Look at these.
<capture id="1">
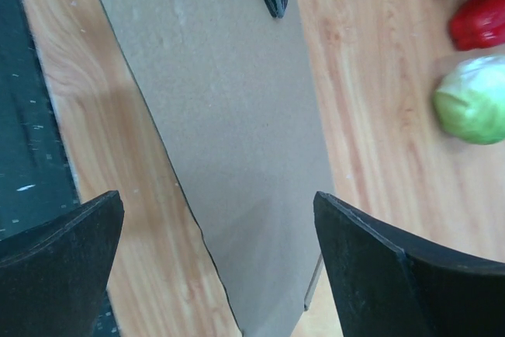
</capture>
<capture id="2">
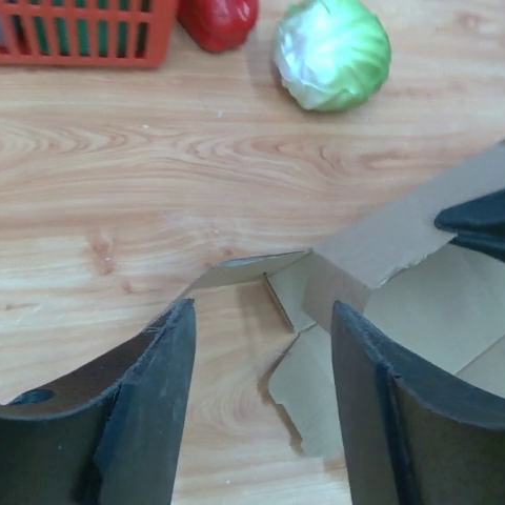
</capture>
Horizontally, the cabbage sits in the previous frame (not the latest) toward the right.
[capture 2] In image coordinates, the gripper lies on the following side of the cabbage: left.
